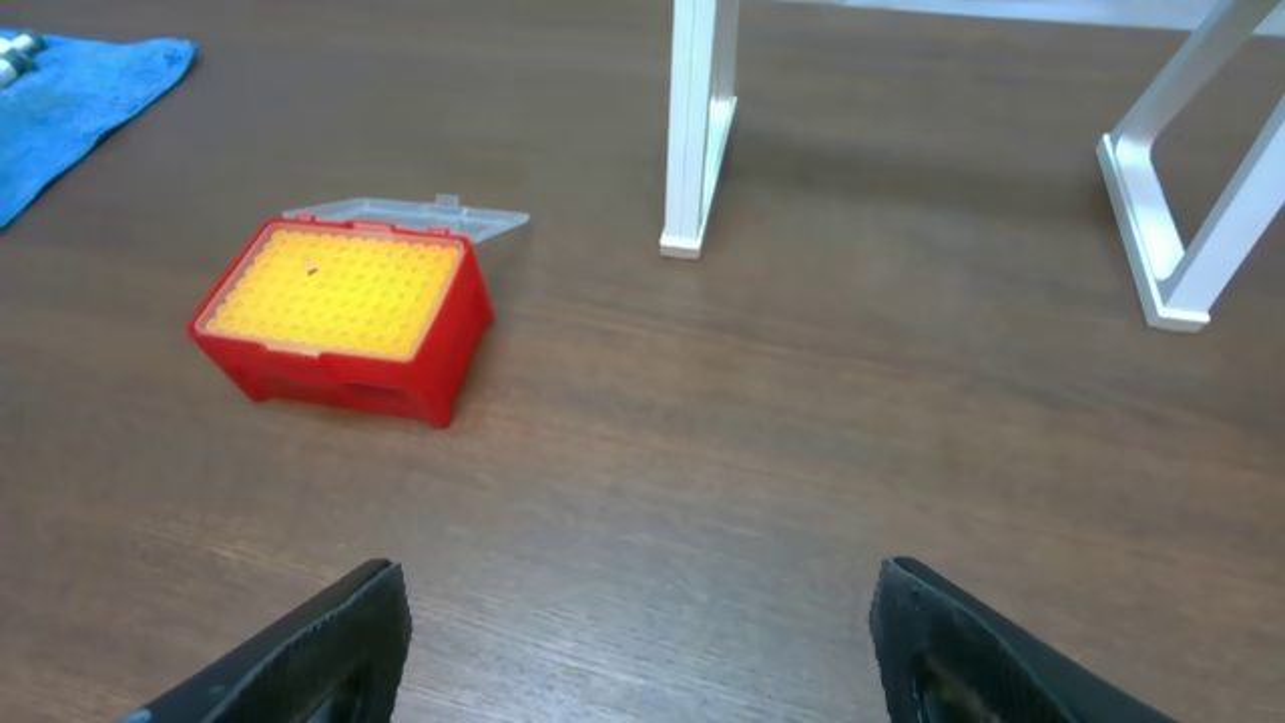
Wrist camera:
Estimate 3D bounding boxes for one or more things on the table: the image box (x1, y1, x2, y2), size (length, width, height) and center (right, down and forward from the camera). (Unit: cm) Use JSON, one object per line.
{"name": "red pipette tip box", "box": [189, 217, 494, 428], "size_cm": [12.1, 8.8, 6.1], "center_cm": [-15.0, -1.9, 35.0]}

